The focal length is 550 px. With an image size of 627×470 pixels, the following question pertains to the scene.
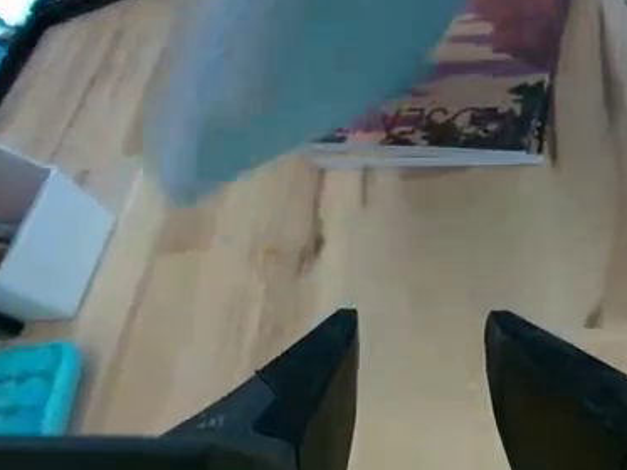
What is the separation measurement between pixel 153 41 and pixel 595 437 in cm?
59.7

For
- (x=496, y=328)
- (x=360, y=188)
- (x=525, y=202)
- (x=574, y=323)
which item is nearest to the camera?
(x=496, y=328)

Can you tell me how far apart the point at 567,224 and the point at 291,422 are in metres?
0.239

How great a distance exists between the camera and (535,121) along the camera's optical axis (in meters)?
0.286

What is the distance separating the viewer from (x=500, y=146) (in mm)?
287

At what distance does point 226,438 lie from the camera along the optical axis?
0.202 feet

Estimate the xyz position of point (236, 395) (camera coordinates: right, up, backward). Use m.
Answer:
(-0.010, -0.022, -0.074)

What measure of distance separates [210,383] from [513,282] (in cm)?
17.4

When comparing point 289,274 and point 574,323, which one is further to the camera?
point 289,274

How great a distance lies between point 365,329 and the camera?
283 millimetres

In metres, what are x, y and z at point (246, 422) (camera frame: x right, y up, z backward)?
(-0.008, -0.022, -0.066)

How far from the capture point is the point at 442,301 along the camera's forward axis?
0.272 m

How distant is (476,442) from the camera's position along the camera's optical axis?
22.8cm

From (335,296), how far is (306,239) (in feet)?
0.157

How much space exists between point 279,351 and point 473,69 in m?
0.204

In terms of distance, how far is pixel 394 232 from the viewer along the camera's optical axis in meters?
0.310

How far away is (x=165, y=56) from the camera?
550 mm

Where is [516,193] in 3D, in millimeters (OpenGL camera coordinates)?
(111, 22, -287)

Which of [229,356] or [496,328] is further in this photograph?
[229,356]

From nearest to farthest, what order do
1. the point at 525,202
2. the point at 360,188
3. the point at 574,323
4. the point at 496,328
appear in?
the point at 496,328, the point at 574,323, the point at 525,202, the point at 360,188

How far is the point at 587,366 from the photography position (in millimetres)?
75

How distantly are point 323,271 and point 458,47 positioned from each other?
6.67 inches
